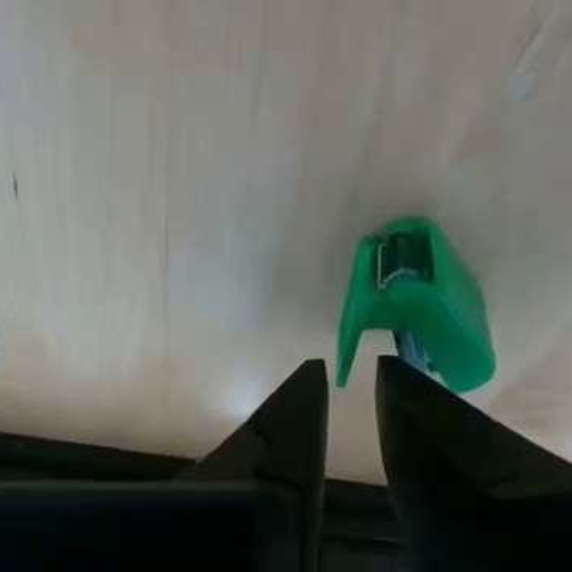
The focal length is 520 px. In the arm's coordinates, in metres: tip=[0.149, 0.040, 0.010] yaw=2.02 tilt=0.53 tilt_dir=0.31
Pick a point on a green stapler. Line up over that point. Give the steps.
Green stapler: pixel (415, 302)
Going straight down, the gripper lands at: (351, 309)
Offset right in the picture ≈ 0.010 m
Offset up in the picture ≈ 0.022 m
Picture right, in the arm's axes = (cos(yaw), sin(yaw)) = (cos(2.02), sin(2.02)) = (-0.434, 0.901)
Picture up, in the arm's axes = (-sin(yaw), cos(yaw)) = (-0.901, -0.434)
Move = offset right · picture right + offset up · picture up = 0.010 · (-0.434, 0.901) + 0.022 · (-0.901, -0.434) = (-0.024, -0.001) m
New position = tip + move = (0.149, 0.040) + (-0.024, -0.001) = (0.125, 0.039) m
Length of the move = √((-0.024)² + (-0.001)²) = 0.024 m
Lined up before the move (within 0.02 m)? 0.024 ≥ 0.02, so no
